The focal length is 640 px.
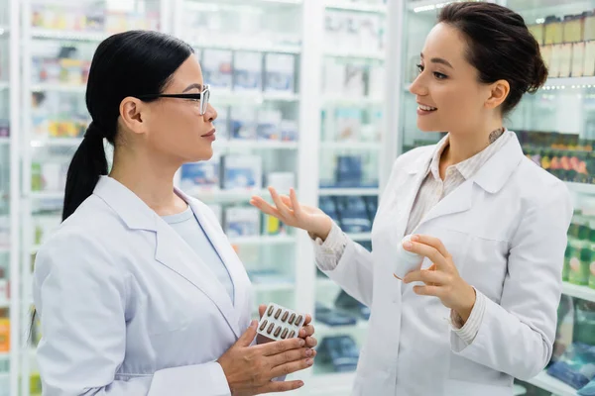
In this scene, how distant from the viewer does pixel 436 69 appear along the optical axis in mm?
1732

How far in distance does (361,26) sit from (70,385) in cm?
418

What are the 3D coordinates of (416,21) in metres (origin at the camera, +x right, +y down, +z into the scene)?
(0.59, -0.89, 3.21)

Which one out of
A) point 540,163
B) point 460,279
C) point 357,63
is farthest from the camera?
point 357,63

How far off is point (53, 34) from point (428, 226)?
3.18m

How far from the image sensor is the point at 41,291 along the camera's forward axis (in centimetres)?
133

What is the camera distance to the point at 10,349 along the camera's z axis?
407cm

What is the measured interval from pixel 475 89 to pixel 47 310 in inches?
46.4

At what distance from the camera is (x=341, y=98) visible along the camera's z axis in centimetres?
487

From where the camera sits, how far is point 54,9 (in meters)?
4.16

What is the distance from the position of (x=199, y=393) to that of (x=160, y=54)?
0.77m

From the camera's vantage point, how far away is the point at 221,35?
4.53 metres

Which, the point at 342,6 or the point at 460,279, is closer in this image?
the point at 460,279

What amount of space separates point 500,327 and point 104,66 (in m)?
1.09

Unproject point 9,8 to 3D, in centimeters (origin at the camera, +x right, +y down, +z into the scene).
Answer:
(-171, -113, 381)

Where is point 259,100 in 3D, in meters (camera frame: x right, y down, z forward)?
(-0.29, -0.73, 4.79)

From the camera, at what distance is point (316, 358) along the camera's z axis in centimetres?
507

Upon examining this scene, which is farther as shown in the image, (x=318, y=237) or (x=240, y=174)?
(x=240, y=174)

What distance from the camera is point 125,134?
1.55m

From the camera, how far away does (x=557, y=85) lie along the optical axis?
2.64 metres

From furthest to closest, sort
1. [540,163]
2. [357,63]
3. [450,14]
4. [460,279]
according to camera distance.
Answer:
[357,63], [540,163], [450,14], [460,279]

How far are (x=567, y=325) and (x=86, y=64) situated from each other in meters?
3.31

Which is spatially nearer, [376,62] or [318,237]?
[318,237]
